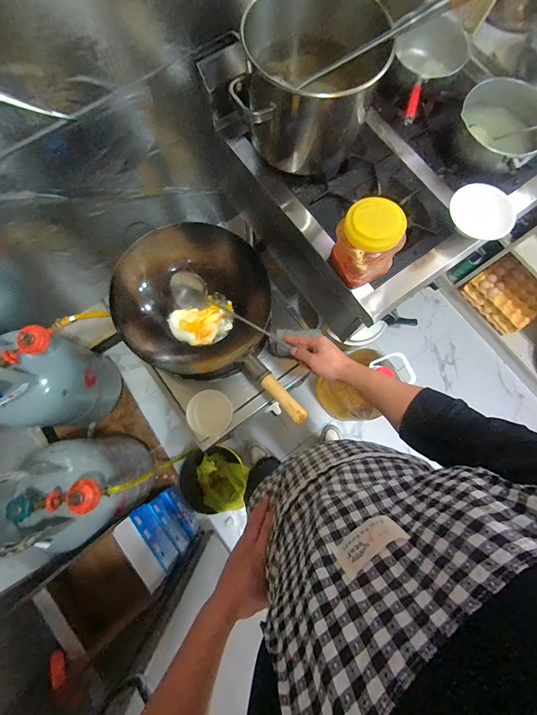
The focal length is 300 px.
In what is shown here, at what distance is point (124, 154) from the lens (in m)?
0.798

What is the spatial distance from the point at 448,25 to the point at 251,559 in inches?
48.23

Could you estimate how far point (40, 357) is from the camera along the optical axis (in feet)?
3.276

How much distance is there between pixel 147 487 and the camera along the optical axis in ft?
3.930

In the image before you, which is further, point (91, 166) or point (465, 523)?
point (91, 166)

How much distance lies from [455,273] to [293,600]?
1.588 metres

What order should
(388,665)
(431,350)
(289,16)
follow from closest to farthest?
1. (388,665)
2. (289,16)
3. (431,350)

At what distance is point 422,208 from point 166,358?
753 millimetres

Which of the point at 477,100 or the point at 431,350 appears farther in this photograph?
the point at 431,350

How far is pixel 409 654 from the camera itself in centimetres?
18.1

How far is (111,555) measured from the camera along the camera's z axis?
105.4 cm

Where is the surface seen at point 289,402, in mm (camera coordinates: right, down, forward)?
(45, 98, 659)

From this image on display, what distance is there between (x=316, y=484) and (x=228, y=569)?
205 mm

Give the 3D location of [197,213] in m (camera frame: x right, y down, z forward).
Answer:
(-0.274, -0.558, 1.176)

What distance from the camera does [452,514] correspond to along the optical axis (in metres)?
0.243

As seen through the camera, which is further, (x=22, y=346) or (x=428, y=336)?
(x=428, y=336)

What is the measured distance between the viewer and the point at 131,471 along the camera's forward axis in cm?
111.0

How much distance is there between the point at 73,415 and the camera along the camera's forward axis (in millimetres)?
1185

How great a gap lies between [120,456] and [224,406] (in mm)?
587

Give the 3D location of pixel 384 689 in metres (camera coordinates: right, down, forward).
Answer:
(0.067, 0.192, 0.176)

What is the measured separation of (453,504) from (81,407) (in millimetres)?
1295

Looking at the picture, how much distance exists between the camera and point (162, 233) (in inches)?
30.12

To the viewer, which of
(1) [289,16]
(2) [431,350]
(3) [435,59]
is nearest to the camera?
(1) [289,16]
